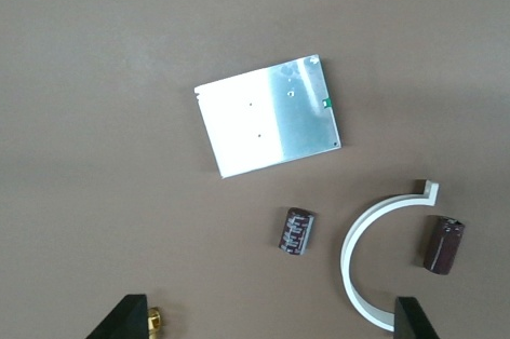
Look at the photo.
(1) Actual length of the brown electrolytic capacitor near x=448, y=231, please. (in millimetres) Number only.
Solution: 65
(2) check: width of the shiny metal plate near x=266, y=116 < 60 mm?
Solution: Nope.
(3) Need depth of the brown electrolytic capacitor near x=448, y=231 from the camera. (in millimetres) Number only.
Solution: 464
